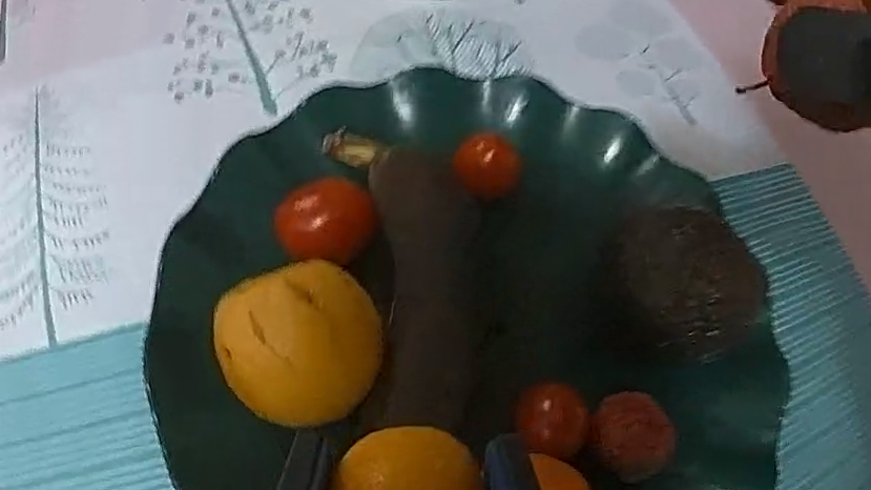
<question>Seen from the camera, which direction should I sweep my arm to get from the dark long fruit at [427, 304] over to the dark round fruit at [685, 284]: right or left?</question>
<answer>right</answer>
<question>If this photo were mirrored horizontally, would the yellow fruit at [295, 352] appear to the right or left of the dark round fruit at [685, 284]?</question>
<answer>right</answer>
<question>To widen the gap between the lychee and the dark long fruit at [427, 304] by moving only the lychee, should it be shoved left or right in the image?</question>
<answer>right</answer>
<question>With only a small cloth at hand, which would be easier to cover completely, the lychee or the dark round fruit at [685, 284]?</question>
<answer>the lychee</answer>
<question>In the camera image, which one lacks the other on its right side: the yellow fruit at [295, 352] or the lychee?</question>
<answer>the lychee</answer>
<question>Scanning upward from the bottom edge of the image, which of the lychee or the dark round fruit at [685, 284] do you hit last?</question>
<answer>the dark round fruit</answer>
